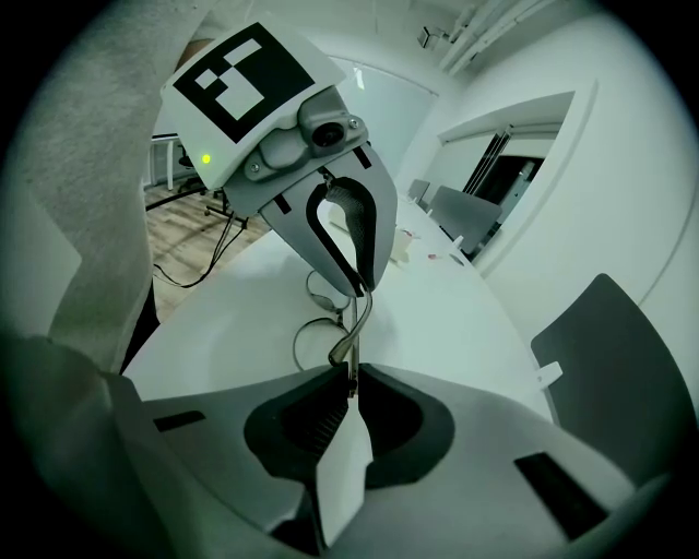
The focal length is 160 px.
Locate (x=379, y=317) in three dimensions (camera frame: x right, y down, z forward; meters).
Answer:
(0.031, 0.042, 0.187)

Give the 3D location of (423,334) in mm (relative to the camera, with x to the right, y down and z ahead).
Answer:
(88, 67, 191)

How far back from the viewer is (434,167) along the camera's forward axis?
77.35 inches

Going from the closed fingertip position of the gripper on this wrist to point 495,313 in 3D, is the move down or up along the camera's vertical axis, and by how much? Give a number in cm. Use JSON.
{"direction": "down", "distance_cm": 3.2}

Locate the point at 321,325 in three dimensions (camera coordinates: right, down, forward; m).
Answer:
(-0.029, 0.042, 0.150)

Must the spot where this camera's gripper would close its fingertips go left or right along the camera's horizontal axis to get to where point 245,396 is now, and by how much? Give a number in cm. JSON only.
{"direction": "left", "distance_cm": 3.6}

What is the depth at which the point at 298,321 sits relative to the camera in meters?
0.14

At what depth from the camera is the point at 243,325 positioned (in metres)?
0.12

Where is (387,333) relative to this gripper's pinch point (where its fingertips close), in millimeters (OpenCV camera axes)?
(45, 4, 67)

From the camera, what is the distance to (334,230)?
30.6cm

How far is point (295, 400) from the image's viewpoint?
0.06 m

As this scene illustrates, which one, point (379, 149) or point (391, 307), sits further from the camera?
point (379, 149)

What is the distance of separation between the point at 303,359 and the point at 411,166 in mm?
2924

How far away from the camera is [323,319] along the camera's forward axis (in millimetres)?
157

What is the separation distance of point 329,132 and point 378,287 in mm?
187

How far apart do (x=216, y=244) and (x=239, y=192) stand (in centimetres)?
144.2

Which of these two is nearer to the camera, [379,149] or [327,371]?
[327,371]

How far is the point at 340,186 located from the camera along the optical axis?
11.4 cm

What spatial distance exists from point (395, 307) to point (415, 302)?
0.146ft

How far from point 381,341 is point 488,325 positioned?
0.28 metres

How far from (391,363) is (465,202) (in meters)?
0.96

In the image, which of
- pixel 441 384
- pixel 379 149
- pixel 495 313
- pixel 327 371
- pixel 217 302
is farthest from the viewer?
pixel 379 149

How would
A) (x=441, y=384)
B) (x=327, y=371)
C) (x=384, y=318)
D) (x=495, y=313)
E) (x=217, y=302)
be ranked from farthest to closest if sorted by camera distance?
(x=495, y=313), (x=384, y=318), (x=217, y=302), (x=327, y=371), (x=441, y=384)

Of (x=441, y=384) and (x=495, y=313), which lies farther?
(x=495, y=313)

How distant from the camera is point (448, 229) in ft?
2.76

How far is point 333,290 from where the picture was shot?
0.619 feet

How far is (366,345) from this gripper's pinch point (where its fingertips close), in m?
0.05
